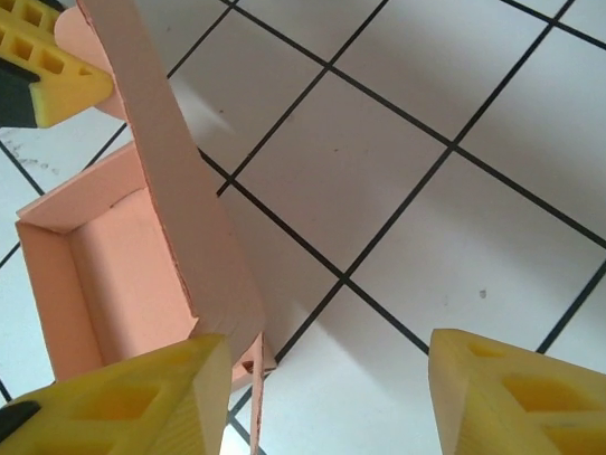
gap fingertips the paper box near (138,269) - 22.8 cm
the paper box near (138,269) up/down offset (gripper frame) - down: 10.1 cm
